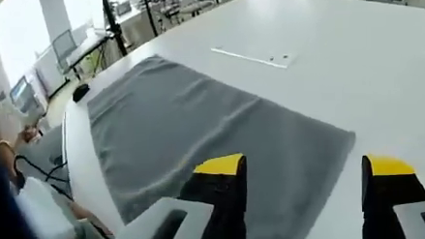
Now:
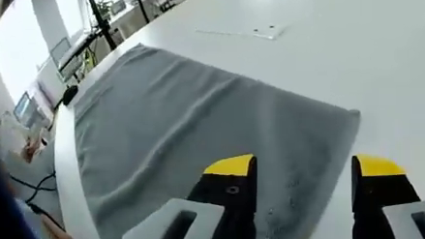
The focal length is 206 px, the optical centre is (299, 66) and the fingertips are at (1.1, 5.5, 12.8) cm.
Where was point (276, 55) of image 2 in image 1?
[290, 83]
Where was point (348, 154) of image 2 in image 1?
[343, 167]
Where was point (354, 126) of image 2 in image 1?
[350, 144]
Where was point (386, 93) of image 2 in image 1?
[376, 120]
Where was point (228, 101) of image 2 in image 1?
[253, 118]
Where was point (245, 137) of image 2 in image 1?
[265, 151]
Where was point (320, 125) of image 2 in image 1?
[325, 142]
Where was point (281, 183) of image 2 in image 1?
[291, 191]
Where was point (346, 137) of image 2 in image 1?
[342, 154]
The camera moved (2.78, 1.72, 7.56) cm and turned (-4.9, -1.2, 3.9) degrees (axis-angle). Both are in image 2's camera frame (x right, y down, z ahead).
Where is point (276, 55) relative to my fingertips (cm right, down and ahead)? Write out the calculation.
In image 1: (290, 83)
Lens distortion: small
With the camera's turn undone = (290, 83) rotated by (4.9, 1.2, -3.9) degrees = (295, 66)
Disparity in x = 295 - 276 = 19 px
Pixels from centre = 295 - 299 = -4 px
Depth = (focal length · move right - pixels from centre · move ahead) / disparity = (206 · 2.78 - (-4) · 7.56) / 19 = (572.68 - (-30.24)) / 19 = 602.92 / 19 = 31.7 cm
Right of the camera = (x - centre x) · depth / focal length = (276 - 299) · 31.7 / 206 = -3.5 cm
Down from the camera = (y - centre y) · depth / focal length = (55 - 66) · 31.7 / 206 = -1.7 cm
From the fingertips = (right, down, depth) - fingertips = (-3.5, -1.7, 31.7) - (1.1, 5.5, 12.8) = (-4.6, -7.2, 18.9) cm
Between the fingers? no
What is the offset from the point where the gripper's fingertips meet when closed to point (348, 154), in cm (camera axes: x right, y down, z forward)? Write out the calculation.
In image 1: (343, 167)
Lens distortion: too large to triangulate
Depth by eye ≈ 17.5 cm
Right of the camera ≈ 4.5 cm
Down from the camera ≈ 8.2 cm
From the fingertips = (right, down, depth) - fingertips = (4.5, 8.2, 17.5) - (1.1, 5.5, 12.8) = (3.4, 2.7, 4.7) cm
Between the fingers? no
